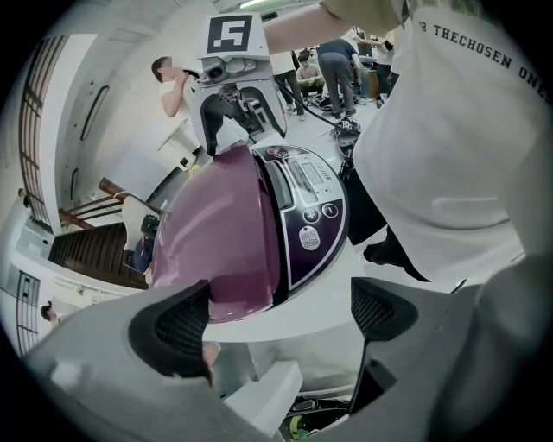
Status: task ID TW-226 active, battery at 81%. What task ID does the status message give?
Task ID TW-226
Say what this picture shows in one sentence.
A gripper's wide-angle camera looks at a purple rice cooker on a white surface, with another gripper bearing a black and white marker above it and people in the background.
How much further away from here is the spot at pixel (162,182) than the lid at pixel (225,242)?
265.6 centimetres
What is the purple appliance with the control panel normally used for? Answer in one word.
Cooking
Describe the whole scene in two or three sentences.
A fisheye view from a gripper shows a shiny purple appliance with a dark control panel on a white surface, and a second gripper with a square black and white marker reaching in from above. A person in a white shirt with black lettering stands close by on the right. Several other people are in the bright room behind.
